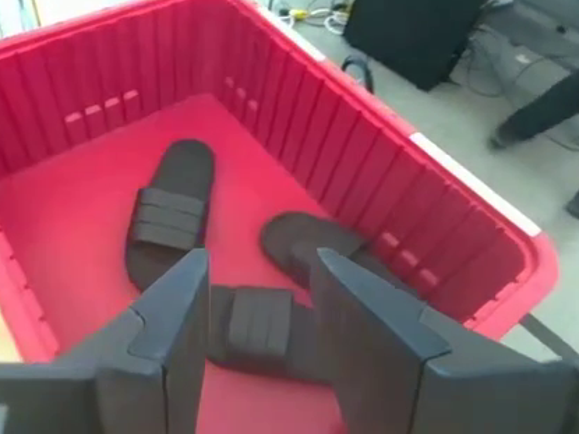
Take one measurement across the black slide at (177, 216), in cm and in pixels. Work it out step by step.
Actual size ~ 9.1 cm
Opposite edges: (135, 210), (205, 221)
Apparent size = sqrt((205 - 135)**2 + (221 - 210)**2) = 71 px
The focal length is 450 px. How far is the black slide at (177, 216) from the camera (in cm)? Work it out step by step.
Depth = focal length * actual size / apparent size = 450 * 9.1 / 71 = 57.7 cm
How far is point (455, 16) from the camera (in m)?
2.164
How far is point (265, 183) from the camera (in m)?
0.689
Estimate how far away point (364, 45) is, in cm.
258.6
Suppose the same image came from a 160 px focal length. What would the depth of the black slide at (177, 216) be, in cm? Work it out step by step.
Depth = focal length * actual size / apparent size = 160 * 9.1 / 71 = 20.5 cm
